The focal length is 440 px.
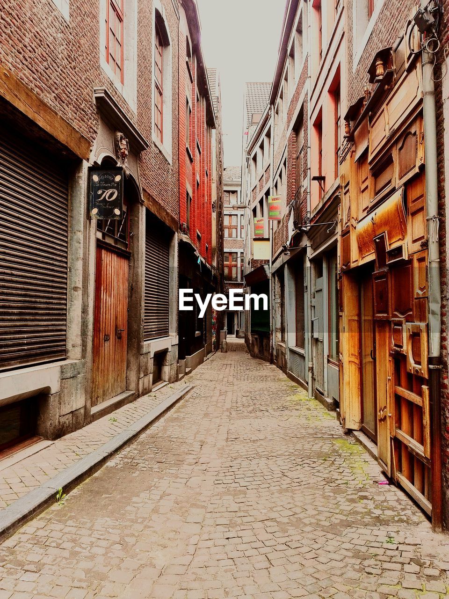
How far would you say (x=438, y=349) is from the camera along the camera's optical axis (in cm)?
355

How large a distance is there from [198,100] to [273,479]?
18647 millimetres

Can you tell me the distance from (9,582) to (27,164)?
443cm

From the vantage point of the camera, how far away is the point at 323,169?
32.0ft

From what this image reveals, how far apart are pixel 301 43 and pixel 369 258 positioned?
1109cm

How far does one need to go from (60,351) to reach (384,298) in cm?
439

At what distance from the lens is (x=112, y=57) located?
8.26m

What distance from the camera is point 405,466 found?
4270 mm

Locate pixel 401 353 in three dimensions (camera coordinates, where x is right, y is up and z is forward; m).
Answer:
(1.73, -0.53, 4.27)

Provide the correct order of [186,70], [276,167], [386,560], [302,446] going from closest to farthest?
[386,560] → [302,446] → [186,70] → [276,167]

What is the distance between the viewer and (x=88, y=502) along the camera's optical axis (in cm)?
405

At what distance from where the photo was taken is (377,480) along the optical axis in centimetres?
464

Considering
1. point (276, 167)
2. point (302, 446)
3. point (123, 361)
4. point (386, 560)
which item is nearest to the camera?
point (386, 560)

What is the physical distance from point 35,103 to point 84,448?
4124 millimetres

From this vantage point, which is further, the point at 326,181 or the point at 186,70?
the point at 186,70

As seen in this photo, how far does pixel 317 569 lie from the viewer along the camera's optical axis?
9.78 ft

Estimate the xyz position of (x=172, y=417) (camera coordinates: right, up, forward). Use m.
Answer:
(-0.94, -2.15, 7.92)

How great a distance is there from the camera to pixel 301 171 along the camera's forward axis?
12164 millimetres

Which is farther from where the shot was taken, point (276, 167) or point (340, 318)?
point (276, 167)

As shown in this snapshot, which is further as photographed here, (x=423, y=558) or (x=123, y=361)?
(x=123, y=361)

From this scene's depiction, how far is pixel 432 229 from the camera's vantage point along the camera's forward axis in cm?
356

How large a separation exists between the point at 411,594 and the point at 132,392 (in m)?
6.81

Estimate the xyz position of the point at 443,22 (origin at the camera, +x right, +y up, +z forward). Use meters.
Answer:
(1.78, 2.25, 3.54)
